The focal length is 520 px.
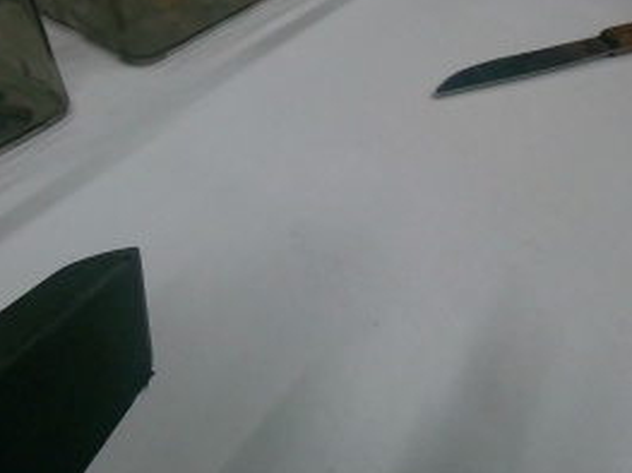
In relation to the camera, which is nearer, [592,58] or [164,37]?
[164,37]

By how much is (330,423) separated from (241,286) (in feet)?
0.156

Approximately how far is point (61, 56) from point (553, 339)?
0.215m

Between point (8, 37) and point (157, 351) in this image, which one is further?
point (8, 37)

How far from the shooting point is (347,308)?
5.99 inches

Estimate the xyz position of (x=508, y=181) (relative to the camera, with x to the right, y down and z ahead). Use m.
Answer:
(0.072, -0.021, 0.190)

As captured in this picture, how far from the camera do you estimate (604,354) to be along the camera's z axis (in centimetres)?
14.6

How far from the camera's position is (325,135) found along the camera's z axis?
199mm

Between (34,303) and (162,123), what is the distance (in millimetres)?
141

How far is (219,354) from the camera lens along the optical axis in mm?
141

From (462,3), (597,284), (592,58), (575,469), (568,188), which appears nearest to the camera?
(575,469)

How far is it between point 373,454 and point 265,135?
0.120 m

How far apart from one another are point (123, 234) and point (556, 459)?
13.8 centimetres

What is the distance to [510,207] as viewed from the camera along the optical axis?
0.181 meters

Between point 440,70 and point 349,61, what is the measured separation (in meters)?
0.042

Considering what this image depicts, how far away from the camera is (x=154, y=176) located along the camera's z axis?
18.1 centimetres

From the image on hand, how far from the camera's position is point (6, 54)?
0.167 meters

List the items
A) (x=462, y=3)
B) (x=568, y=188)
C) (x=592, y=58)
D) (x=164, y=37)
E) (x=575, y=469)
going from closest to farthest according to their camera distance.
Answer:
(x=575, y=469), (x=568, y=188), (x=164, y=37), (x=592, y=58), (x=462, y=3)

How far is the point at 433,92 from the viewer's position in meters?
0.221

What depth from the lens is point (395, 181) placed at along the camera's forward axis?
186mm

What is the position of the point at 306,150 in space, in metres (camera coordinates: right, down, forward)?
(-0.003, -0.032, 0.194)

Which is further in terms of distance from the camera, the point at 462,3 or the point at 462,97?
the point at 462,3

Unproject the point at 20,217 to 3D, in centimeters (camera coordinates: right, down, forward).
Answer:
(-9.1, -0.6, 16.7)
